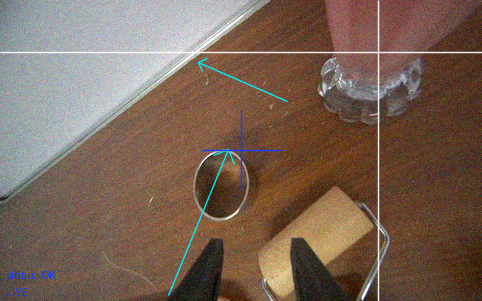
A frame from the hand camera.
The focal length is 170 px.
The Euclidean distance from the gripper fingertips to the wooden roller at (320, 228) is 7 centimeters.
